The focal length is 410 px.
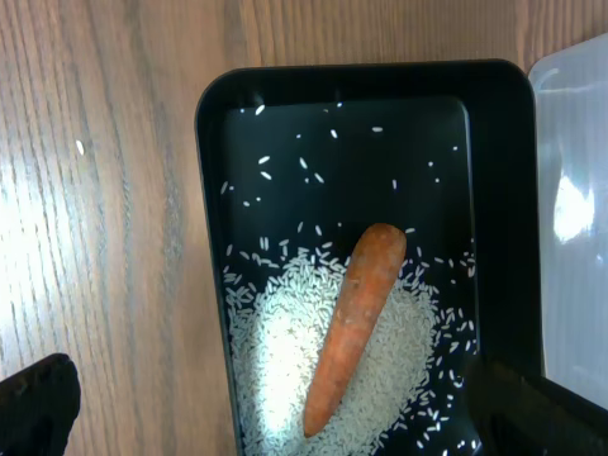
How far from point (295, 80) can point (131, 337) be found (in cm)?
16.1

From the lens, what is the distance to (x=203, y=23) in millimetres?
215

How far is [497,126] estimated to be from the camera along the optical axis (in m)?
0.254

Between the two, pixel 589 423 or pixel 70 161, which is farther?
pixel 70 161

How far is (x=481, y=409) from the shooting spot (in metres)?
0.089

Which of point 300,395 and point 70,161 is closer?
point 70,161

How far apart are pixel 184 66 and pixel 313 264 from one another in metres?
0.130

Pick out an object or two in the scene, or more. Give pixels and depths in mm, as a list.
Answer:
- black bin (366, 81): 224 mm
- carrot (354, 322): 230 mm

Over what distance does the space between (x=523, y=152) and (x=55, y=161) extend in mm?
253

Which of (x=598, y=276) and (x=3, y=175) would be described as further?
(x=598, y=276)

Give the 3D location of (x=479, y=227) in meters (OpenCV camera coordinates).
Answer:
(0.113, 0.000, 0.277)

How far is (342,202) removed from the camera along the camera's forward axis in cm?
24.6

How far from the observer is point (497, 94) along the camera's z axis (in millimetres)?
246

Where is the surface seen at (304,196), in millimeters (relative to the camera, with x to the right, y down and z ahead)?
(0, -18, 237)

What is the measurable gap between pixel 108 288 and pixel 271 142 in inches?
4.64

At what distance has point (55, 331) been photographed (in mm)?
201

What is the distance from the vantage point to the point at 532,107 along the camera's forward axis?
234 mm

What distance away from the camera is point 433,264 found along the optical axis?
0.889 ft
